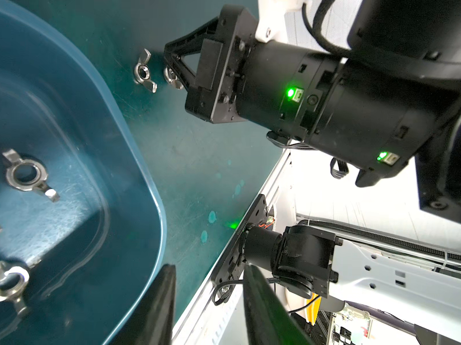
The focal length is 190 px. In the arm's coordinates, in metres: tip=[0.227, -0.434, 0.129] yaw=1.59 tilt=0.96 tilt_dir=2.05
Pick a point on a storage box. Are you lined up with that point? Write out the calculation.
Storage box: pixel (147, 179)
Spot straight below the gripper: (121, 231)
Gap right in the image ≈ 0.000 m
Gap up in the image ≈ 0.041 m
Image right, in the arm's axes = (cos(yaw), sin(yaw)) = (cos(1.59), sin(1.59)) = (-0.019, 1.000)
Image up, in the arm's axes = (-sin(yaw), cos(yaw)) = (-1.000, -0.019)
Move = gap right × image right + gap up × image up = 0.000 × (-0.019, 1.000) + 0.041 × (-1.000, -0.019) = (-0.041, -0.001) m
Goal = tip + move = (0.227, -0.434) + (-0.041, -0.001) = (0.186, -0.435) m
Length of the move = √((-0.041)² + (-0.001)²) = 0.041 m
Lined up (within 0.02 m)? 0.041 ≥ 0.02, so no
